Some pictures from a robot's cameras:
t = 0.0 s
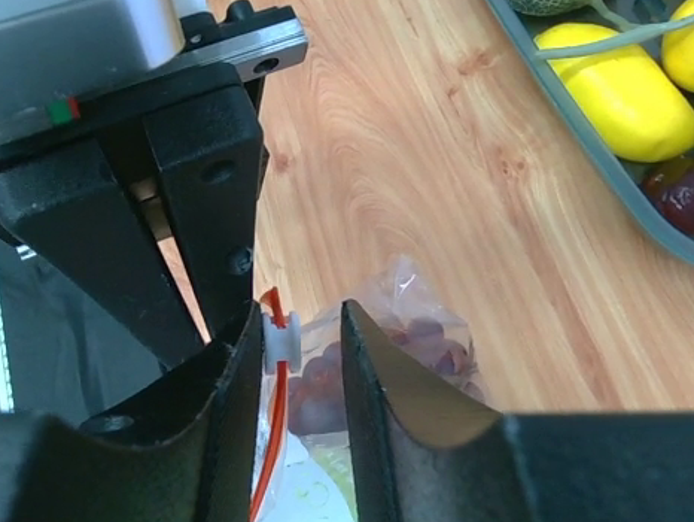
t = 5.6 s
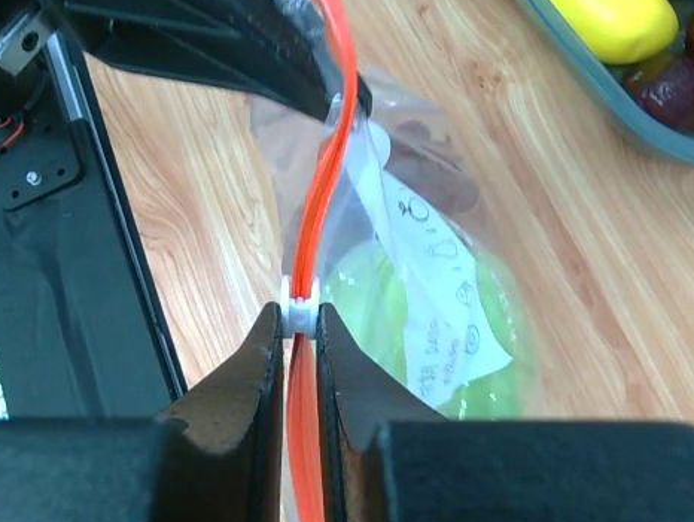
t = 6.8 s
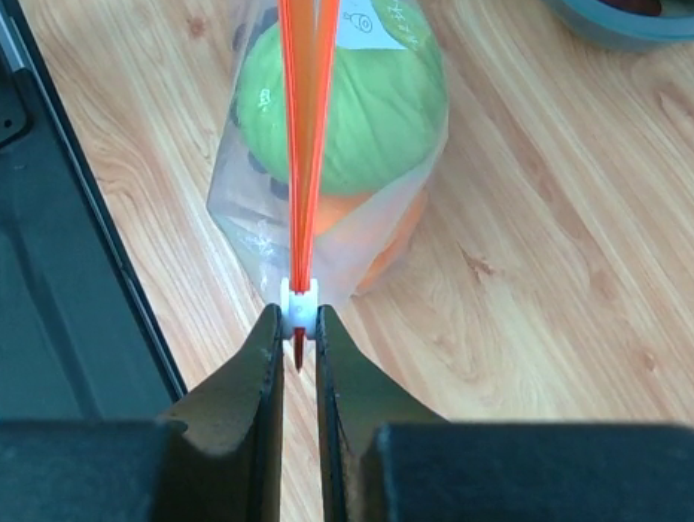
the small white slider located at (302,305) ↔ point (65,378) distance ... 31 cm
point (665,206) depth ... 36 cm
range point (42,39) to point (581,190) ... 41 cm
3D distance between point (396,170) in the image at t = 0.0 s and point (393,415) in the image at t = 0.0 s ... 37 cm
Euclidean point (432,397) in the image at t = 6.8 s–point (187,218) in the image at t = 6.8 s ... 20 cm
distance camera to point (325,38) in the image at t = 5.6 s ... 13 cm
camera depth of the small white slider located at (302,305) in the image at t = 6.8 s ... 14 cm
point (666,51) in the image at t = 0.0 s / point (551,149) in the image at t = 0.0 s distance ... 9 cm
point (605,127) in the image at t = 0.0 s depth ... 38 cm
